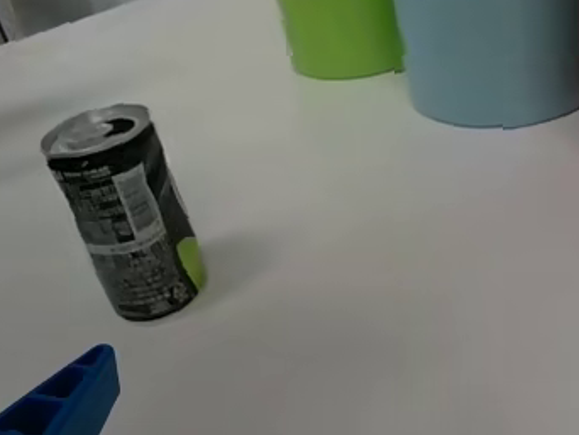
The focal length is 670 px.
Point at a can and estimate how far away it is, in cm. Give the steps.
Position in the image: (126, 212)
Opposite edges: (87, 112), (168, 314)
Span in pixels = sqrt((168 - 87)^2 + (314 - 112)^2) = 218 px
Physical span ≈ 11.2 cm
Distance = focal length * physical span / span in pixels = 670 * 11.2 / 218 = 34.4 cm
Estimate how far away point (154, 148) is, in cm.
32.4
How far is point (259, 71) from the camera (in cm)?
65.7
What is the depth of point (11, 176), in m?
0.54
